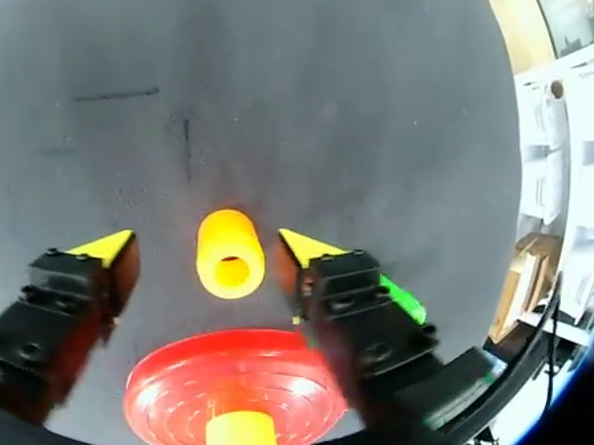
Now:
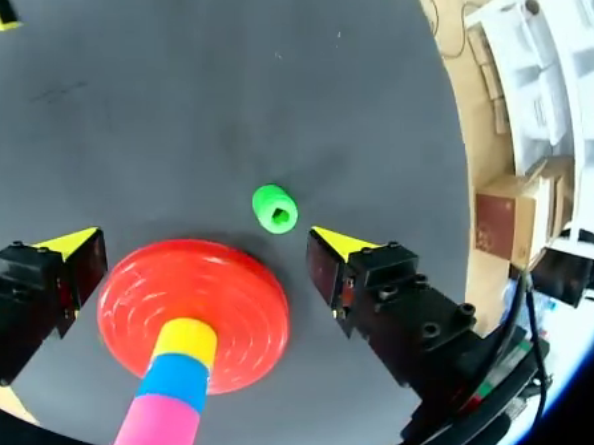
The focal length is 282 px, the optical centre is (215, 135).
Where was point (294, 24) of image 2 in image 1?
[431, 87]
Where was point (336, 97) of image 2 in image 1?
[452, 181]
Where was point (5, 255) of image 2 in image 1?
on the gripper
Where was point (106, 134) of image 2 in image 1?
[182, 180]
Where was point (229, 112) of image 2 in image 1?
[357, 182]
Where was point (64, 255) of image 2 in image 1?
on the gripper
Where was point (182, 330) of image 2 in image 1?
[245, 427]
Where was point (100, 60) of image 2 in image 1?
[188, 62]
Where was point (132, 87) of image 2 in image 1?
[235, 117]
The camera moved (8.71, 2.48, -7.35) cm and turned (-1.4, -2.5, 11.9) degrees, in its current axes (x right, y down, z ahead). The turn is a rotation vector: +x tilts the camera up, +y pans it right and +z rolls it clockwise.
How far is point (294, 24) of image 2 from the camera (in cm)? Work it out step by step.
Match in image 1: (431, 87)
Lens distortion: too large to triangulate
Estimated depth ≈ 22.6 cm
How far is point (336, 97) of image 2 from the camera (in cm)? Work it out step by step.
Match in image 1: (452, 181)
Lens distortion: too large to triangulate
Estimated depth ≈ 22.0 cm
